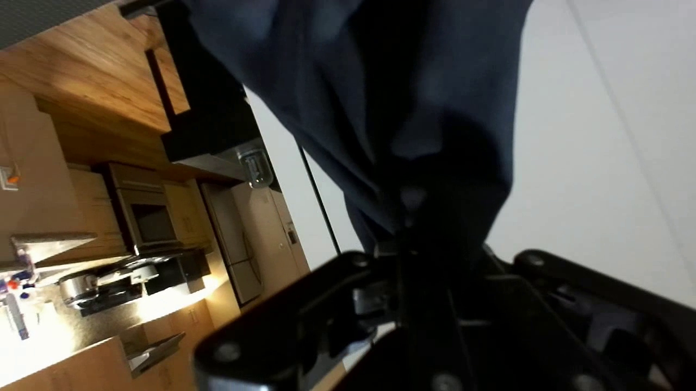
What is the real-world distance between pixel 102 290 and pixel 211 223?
1.51 meters

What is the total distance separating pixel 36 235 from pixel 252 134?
3.712 ft

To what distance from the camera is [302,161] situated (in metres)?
1.60

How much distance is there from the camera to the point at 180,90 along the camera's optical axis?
2643 mm

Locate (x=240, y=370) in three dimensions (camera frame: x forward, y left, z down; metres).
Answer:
(0.081, 0.022, 0.036)

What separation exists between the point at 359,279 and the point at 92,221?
3507 millimetres

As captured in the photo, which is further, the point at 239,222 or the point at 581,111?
the point at 239,222

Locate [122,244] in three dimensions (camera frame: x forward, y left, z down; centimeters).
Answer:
(325.7, 186.3, 39.5)

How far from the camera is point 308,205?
1.58m

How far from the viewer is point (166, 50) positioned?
2.21 meters

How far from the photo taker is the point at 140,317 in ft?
12.83

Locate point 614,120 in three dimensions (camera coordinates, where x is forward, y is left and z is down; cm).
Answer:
(144.9, -95.9, -27.7)

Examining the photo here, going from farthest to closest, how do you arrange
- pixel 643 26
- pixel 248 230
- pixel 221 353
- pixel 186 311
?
pixel 248 230, pixel 186 311, pixel 643 26, pixel 221 353

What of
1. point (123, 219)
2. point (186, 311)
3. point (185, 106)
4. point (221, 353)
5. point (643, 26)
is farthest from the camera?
point (186, 311)

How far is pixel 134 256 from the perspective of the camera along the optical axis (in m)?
3.30

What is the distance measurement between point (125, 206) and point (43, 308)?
3.064ft

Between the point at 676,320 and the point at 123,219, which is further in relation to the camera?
the point at 123,219

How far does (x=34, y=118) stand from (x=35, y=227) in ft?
2.08

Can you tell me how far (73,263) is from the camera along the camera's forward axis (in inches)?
108.49

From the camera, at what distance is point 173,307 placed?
4.18 m

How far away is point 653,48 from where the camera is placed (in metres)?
1.39

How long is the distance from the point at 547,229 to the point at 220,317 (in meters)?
4.16

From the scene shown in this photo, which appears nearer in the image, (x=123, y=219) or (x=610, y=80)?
(x=610, y=80)
